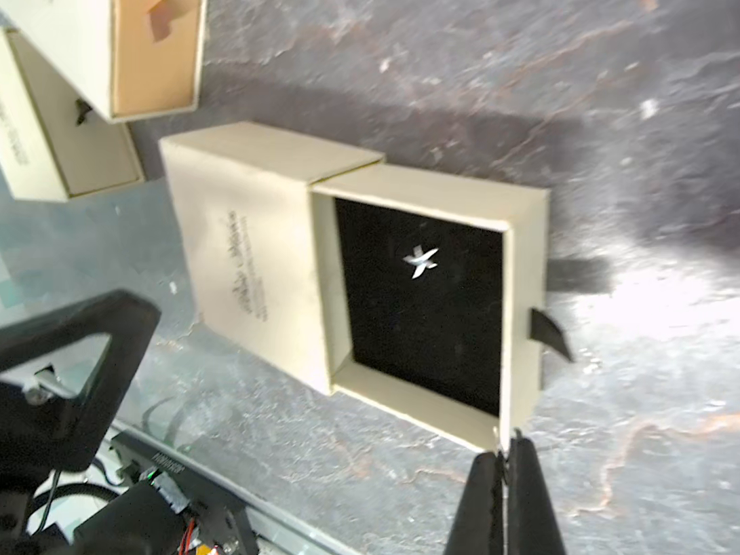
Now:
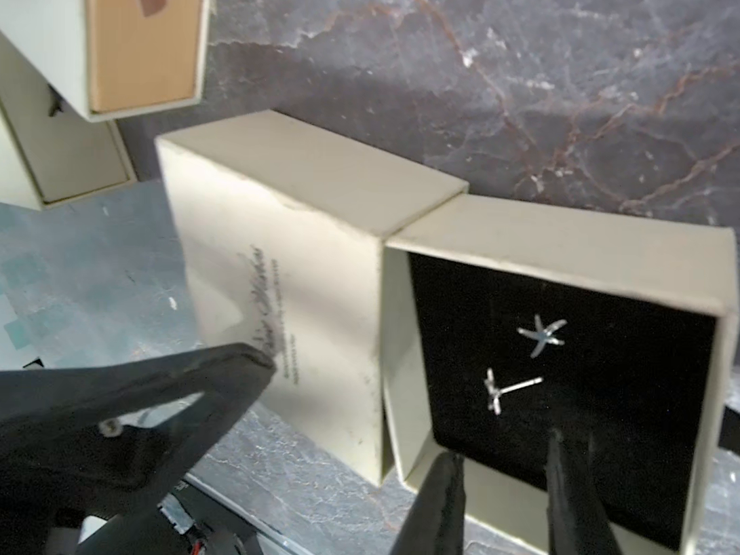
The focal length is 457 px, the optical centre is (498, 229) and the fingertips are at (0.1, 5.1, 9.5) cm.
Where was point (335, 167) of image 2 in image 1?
[287, 147]
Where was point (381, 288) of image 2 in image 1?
[311, 223]
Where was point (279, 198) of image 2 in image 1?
[242, 167]
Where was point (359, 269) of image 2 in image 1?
[296, 211]
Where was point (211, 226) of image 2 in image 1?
[199, 200]
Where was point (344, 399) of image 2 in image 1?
[294, 322]
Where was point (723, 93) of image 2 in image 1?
[539, 80]
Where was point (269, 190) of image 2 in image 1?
[236, 162]
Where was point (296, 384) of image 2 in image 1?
[265, 321]
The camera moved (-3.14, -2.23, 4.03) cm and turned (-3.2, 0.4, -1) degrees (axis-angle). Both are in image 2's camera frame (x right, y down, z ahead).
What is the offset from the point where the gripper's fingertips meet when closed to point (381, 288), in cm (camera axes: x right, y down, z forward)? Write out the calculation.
In image 1: (311, 223)
Lens distortion: small
Corrected for the turn = (311, 223) rotated by (3.2, -0.4, 1) degrees = (307, 194)
Parallax in y = 194 − 288 = -94 px
Pixels from centre = 194 − 229 = -35 px
Depth = (focal length × move down − pixels from centre × move ahead) ÷ parallax = (457 × (-2.23) − (-35) × 4.03) ÷ (-94) = (-1019.11 − (-141.05)) ÷ (-94) = -878.06 ÷ (-94) = 9.3 cm
Right of the camera = (x − centre x) × depth ÷ focal length = (381 − 498) × 9.3 ÷ 457 = -2.4 cm
Down from the camera = (y − centre y) × depth ÷ focal length = (288 − 229) × 9.3 ÷ 457 = 1.2 cm
From the fingertips = (right, down, depth) − fingertips = (-2.4, 1.2, 9.3) − (0.1, 5.1, 9.5) = (-2.5, -3.9, -0.2) cm
If I closed now, would that point be between the fingertips? no
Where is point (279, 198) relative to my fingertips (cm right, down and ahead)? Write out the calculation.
In image 1: (242, 167)
Lens distortion: small
Corrected for the turn = (242, 167) rotated by (3.2, -0.4, 1) degrees = (237, 136)
Parallax in y = 136 − 198 = -62 px
Pixels from centre = 136 − 229 = -93 px
Depth = (focal length × move down − pixels from centre × move ahead) ÷ parallax = (457 × (-2.23) − (-93) × 4.03) ÷ (-62) = (-1019.11 − (-374.79)) ÷ (-62) = -644.32 ÷ (-62) = 10.4 cm
Right of the camera = (x − centre x) × depth ÷ focal length = (279 − 498) × 10.4 ÷ 457 = -5.0 cm
Down from the camera = (y − centre y) × depth ÷ focal length = (198 − 229) × 10.4 ÷ 457 = -0.7 cm
From the fingertips = (right, down, depth) − fingertips = (-5.0, -0.7, 10.4) − (0.1, 5.1, 9.5) = (-5.1, -5.8, 0.9) cm
If I closed now, would that point be between the fingertips? no
